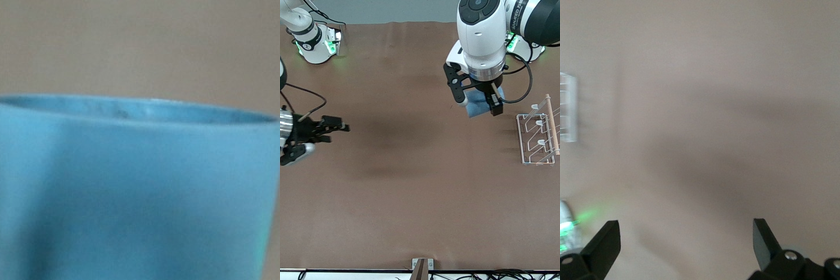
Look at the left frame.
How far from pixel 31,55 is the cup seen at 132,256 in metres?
0.469
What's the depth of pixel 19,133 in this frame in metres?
0.085
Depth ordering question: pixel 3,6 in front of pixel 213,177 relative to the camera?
No
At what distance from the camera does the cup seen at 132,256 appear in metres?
0.088
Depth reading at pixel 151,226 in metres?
0.087
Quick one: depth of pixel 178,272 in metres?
0.093
